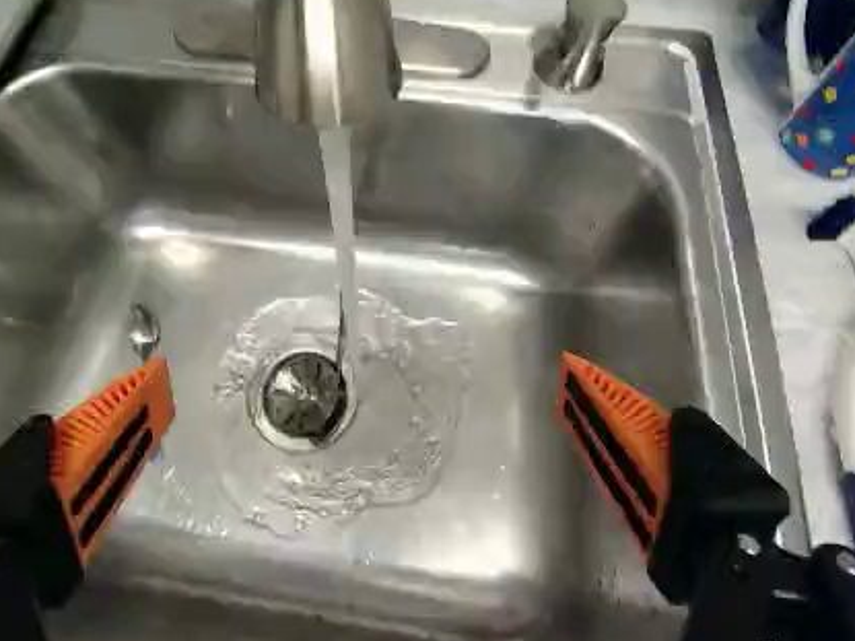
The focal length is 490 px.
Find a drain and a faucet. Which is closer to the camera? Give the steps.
Drain: at (303, 405), depth ≈ 50.7 cm
Faucet: at (326, 48), depth ≈ 15.9 cm
Comparison: 15.9 < 50.7
Answer: faucet
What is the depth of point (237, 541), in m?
0.455
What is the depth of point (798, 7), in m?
0.314
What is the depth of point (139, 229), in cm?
54.7
